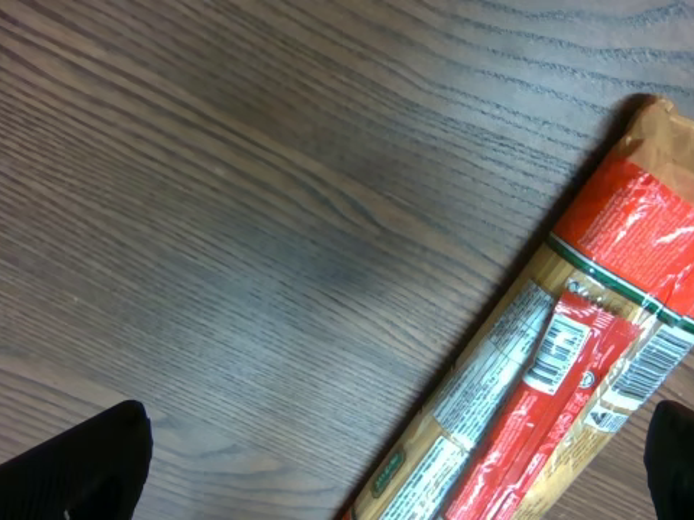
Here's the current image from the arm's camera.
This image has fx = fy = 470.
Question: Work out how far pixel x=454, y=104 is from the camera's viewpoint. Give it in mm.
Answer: 195 millimeters.

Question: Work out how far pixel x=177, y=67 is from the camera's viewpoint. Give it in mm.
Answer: 201 millimeters.

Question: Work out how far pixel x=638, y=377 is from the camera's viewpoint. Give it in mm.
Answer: 194 millimeters.

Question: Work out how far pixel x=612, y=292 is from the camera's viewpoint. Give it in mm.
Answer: 178 millimeters.

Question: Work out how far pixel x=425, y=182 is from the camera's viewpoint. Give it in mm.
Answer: 207 millimeters.

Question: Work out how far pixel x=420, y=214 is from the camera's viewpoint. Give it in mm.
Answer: 212 millimeters.

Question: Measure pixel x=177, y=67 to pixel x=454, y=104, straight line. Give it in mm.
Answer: 116 millimeters.

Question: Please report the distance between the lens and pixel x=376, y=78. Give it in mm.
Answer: 195 millimeters.

